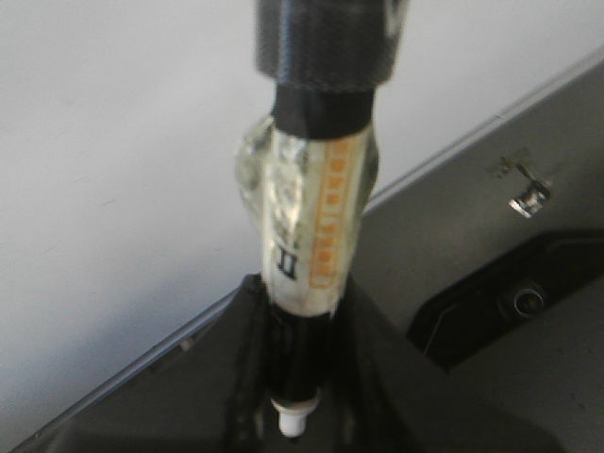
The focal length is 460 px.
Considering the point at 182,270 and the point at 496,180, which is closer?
the point at 182,270

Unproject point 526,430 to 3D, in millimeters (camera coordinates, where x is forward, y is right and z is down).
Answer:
(63, 30, 30)

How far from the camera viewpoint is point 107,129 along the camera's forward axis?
0.804 feet

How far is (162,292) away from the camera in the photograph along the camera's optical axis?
359 mm

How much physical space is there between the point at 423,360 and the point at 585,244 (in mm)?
956

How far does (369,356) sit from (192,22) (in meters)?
0.196

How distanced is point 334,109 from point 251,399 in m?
0.049

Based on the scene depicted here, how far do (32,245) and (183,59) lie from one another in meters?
0.144

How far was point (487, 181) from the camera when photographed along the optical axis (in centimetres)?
103.4

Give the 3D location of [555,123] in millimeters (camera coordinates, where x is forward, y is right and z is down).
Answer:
(1021, 552, -180)

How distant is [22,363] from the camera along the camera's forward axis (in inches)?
13.49

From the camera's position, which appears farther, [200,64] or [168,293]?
[168,293]

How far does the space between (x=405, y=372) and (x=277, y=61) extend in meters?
0.053

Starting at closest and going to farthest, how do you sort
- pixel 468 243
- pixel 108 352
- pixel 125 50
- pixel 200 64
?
1. pixel 125 50
2. pixel 200 64
3. pixel 108 352
4. pixel 468 243

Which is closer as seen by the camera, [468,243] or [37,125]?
[37,125]

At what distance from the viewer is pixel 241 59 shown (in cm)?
25.1

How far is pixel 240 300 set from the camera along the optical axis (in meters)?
0.103

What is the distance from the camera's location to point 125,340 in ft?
1.247

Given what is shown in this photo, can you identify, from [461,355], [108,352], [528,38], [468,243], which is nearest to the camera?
[528,38]

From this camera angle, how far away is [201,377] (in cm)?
7.2

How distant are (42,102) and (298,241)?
19.1cm

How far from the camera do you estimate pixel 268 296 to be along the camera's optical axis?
0.103 m

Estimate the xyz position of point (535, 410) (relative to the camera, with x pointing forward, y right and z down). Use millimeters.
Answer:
(642, 320, 281)
